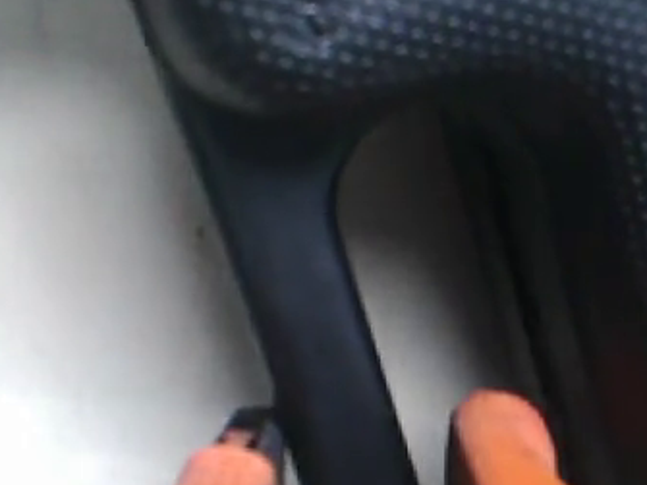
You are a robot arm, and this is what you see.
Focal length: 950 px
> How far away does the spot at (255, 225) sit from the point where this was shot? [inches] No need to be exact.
Roughly 4 inches
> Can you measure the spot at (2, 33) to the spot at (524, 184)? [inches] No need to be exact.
Roughly 3 inches
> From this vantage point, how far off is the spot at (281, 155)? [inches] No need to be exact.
Roughly 4 inches
